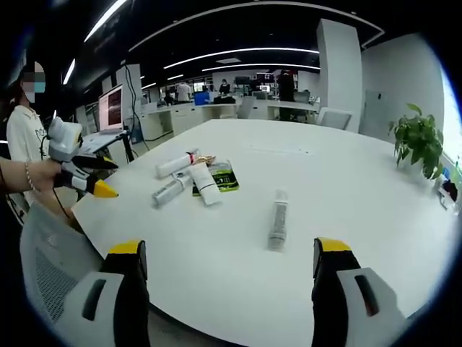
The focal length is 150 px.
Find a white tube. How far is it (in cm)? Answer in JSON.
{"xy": [209, 191], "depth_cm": 33.8}
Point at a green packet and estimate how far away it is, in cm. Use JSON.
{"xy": [221, 173], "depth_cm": 44.2}
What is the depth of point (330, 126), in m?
1.04
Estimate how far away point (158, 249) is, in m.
0.23
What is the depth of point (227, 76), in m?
5.25
